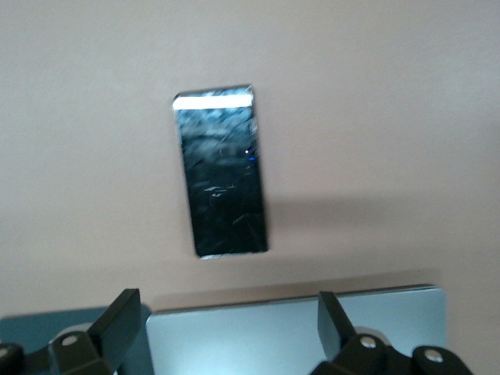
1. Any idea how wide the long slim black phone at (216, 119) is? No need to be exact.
7 cm
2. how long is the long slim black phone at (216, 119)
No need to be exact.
16 cm
